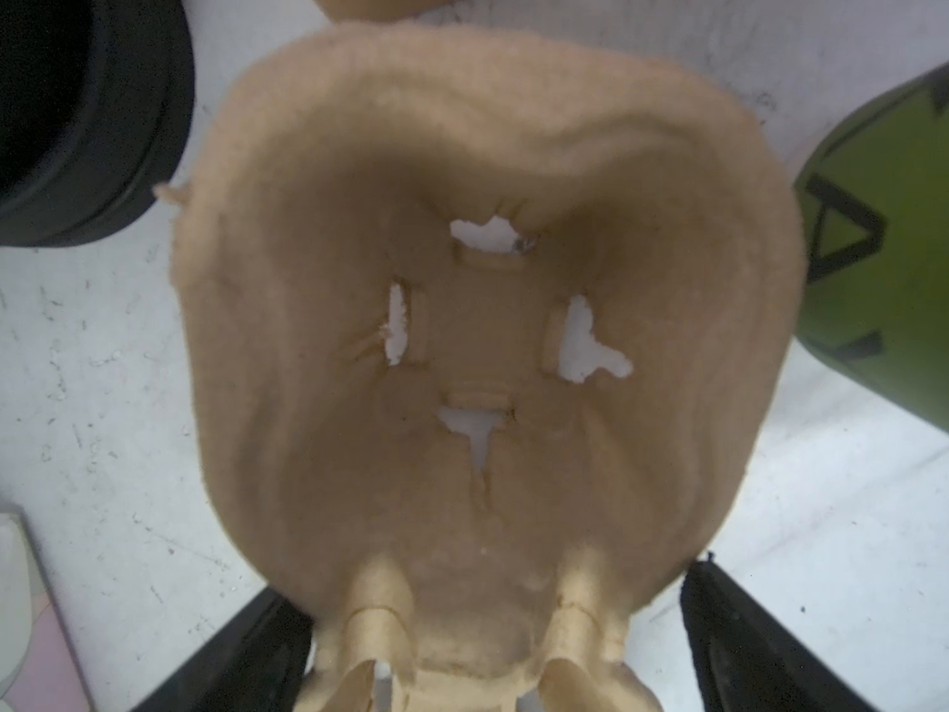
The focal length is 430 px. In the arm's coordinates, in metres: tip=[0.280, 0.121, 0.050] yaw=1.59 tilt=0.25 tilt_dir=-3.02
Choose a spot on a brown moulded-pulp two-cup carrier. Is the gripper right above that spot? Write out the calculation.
Brown moulded-pulp two-cup carrier: pixel (326, 113)
Where the gripper would land: (500, 492)
Offset right in the picture ≈ -0.022 m
Offset up in the picture ≈ 0.085 m
Picture right, in the arm's axes = (cos(yaw), sin(yaw)) = (cos(1.59), sin(1.59)) = (-0.019, 1.000)
Picture up, in the arm's axes = (-sin(yaw), cos(yaw)) = (-1.000, -0.019)
Move = offset right × picture right + offset up × picture up = -0.022 × (-0.019, 1.000) + 0.085 × (-1.000, -0.019) = (-0.085, -0.024) m
New position = tip + move = (0.280, 0.121) + (-0.085, -0.024) = (0.195, 0.097) m
Distance to move = √((-0.085)² + (-0.024)²) = 0.088 m
Lined up (within 0.02 m)? 0.088 ≥ 0.02, so no
